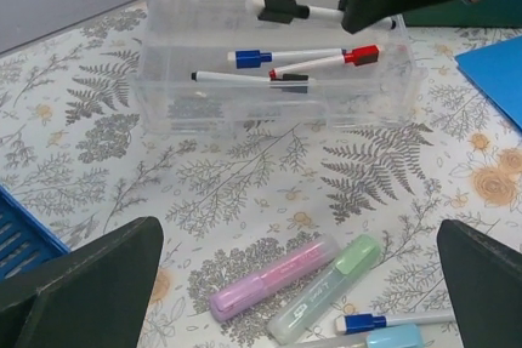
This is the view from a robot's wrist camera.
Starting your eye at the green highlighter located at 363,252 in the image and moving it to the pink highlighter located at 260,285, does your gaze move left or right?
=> Left
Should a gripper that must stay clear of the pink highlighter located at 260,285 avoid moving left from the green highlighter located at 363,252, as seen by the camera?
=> Yes
